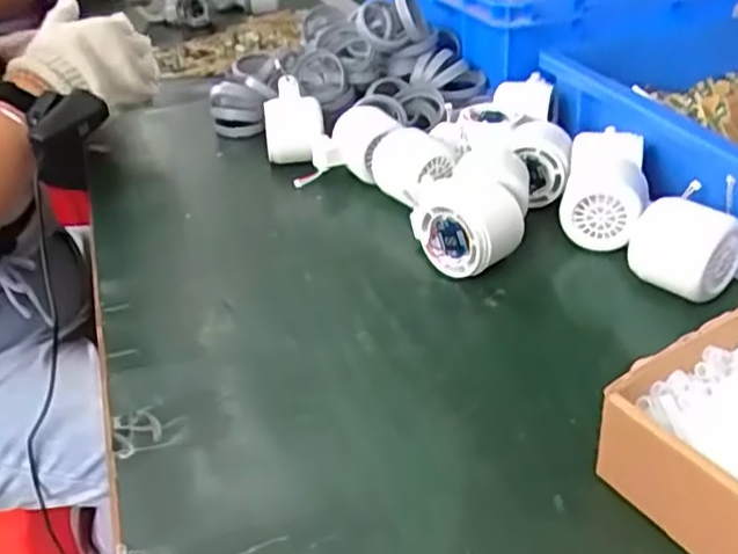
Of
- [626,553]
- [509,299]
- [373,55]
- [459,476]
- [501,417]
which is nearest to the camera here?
[626,553]

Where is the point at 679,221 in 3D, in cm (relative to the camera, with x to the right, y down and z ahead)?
(19.8, -3.5, 47.3)

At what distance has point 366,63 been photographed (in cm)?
77.8

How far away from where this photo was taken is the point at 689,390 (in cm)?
36.5

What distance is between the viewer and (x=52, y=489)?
0.67 metres

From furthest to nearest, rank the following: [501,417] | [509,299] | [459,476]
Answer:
[509,299] > [501,417] > [459,476]

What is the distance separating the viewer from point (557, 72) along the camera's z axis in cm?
68.2

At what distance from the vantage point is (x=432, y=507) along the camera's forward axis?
35.9cm

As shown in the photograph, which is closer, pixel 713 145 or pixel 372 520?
pixel 372 520

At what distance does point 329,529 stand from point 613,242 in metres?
0.31

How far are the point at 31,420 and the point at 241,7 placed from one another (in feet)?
2.57

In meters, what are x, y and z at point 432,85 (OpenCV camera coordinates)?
(0.066, -0.198, 0.769)

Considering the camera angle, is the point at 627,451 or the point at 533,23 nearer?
the point at 627,451

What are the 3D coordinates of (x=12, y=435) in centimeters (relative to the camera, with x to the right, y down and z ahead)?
(-31.4, 13.9, 65.4)

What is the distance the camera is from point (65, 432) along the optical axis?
647 millimetres

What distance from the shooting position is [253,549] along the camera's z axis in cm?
33.8

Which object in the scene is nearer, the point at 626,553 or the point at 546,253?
the point at 626,553

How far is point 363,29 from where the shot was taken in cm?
82.0

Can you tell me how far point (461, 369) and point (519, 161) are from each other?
0.21 metres

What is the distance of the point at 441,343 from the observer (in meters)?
0.47

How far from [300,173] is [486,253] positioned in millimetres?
253

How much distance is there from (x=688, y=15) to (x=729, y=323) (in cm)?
51.4

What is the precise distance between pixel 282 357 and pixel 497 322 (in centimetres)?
14.2
